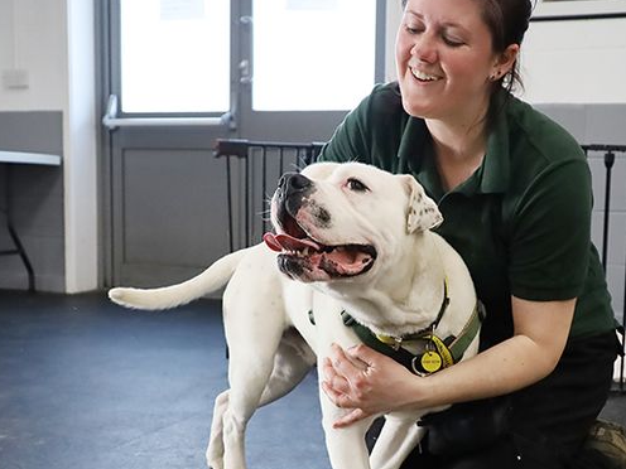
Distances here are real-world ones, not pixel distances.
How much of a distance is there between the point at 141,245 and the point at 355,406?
3.61 meters

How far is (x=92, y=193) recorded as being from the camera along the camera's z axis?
15.6 ft

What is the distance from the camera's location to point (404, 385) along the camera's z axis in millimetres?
1211

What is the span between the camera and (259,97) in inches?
171

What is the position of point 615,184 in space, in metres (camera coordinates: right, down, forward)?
(1.33, -0.22, 3.51)

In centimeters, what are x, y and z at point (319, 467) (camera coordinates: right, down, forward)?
(2, 54, 188)

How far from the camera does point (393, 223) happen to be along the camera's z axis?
1.15m

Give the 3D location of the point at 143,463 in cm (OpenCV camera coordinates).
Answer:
(-40, 54, 191)

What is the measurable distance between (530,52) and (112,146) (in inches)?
94.7

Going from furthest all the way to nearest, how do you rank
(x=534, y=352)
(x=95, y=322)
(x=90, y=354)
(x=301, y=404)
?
(x=95, y=322) > (x=90, y=354) > (x=301, y=404) > (x=534, y=352)

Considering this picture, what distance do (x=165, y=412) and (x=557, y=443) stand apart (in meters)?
1.21

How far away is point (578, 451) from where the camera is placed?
1.61 meters

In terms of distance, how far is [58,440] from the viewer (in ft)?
6.85

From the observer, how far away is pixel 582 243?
1.38 metres

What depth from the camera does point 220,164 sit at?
4.39 m

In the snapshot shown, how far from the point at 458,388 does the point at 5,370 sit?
6.74 ft

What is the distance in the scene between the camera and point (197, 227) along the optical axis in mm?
4494

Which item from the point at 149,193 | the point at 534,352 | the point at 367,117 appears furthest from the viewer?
the point at 149,193

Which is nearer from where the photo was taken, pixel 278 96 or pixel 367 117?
pixel 367 117

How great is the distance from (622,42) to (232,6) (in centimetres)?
200

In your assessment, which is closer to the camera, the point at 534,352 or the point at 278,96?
the point at 534,352

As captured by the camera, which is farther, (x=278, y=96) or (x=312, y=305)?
(x=278, y=96)

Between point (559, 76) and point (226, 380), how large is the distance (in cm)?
198
